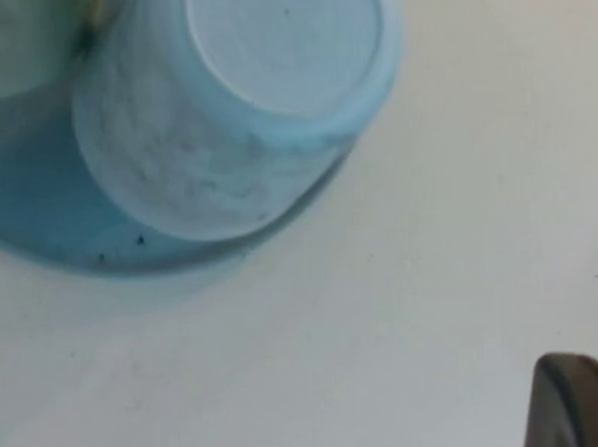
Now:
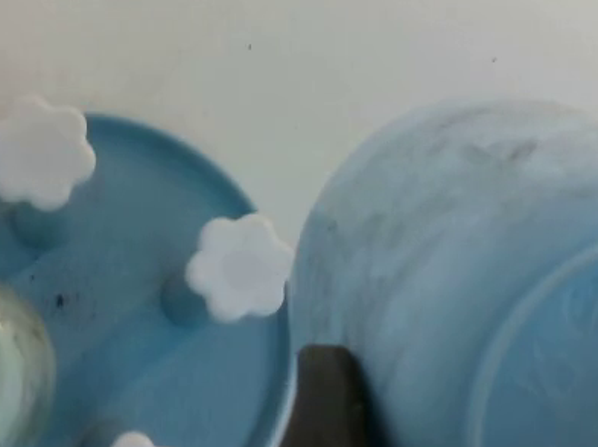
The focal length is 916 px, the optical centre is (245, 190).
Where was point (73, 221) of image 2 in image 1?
out of view
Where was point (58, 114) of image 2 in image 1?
out of view
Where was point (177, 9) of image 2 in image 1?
out of view
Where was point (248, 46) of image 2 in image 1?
out of view
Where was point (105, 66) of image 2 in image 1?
out of view
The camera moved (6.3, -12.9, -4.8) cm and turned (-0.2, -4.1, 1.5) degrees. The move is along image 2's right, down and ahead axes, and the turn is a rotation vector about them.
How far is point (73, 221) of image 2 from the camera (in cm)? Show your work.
In image 1: out of view, so can't triangulate
Depth ≈ 40.7 cm
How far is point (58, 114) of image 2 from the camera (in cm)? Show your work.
In image 1: out of view, so can't triangulate
Depth ≈ 27.2 cm
